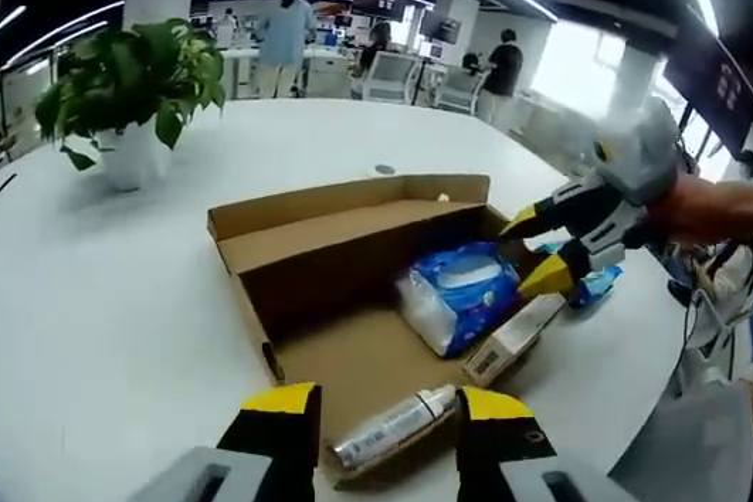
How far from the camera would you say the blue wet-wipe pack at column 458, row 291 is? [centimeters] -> 27.2
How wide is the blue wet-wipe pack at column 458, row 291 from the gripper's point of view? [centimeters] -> 9.6
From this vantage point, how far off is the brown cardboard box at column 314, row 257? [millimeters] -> 230
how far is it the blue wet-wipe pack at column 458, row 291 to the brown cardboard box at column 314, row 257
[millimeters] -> 135
